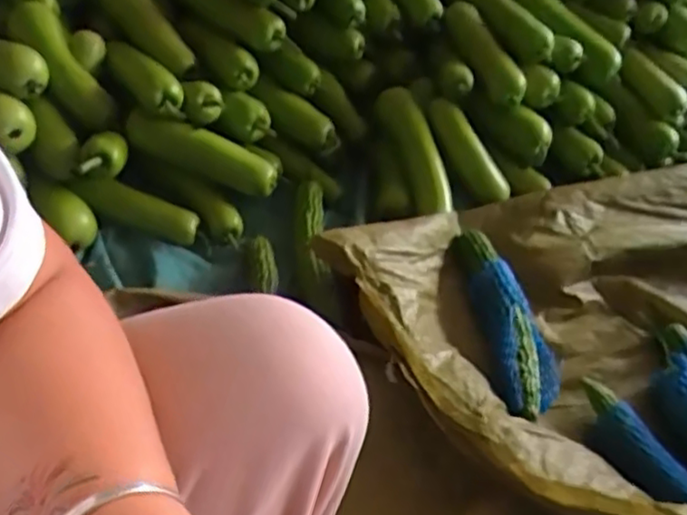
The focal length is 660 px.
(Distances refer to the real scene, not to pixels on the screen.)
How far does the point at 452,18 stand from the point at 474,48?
0.062m

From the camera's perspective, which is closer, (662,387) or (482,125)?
(662,387)

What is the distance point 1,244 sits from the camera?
283mm

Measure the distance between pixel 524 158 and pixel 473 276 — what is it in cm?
30.0

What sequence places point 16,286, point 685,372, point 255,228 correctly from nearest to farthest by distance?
point 16,286
point 685,372
point 255,228

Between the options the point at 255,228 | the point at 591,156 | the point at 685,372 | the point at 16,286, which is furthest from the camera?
the point at 591,156

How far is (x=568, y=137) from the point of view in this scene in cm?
110.4

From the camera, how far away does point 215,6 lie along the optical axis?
1079mm

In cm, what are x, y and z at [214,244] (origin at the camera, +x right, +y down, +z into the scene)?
(-18.8, -1.9, 96.4)

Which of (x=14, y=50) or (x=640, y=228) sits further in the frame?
(x=640, y=228)

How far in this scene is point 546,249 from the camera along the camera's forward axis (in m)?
0.993

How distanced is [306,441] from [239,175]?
0.674 meters

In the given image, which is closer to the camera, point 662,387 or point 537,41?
point 662,387

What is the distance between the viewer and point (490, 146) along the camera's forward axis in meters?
1.130

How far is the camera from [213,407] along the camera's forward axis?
0.339 meters

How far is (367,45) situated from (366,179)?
23.0 cm

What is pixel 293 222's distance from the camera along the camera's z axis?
1.017 meters

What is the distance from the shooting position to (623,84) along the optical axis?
43.09 inches

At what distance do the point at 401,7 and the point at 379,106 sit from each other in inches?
6.65

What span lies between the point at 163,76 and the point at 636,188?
2.547 ft

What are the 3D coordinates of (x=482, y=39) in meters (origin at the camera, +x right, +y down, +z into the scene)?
(0.209, -0.328, 0.995)

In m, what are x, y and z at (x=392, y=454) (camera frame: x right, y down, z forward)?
(0.055, 0.220, 0.737)

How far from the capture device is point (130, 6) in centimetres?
104.6
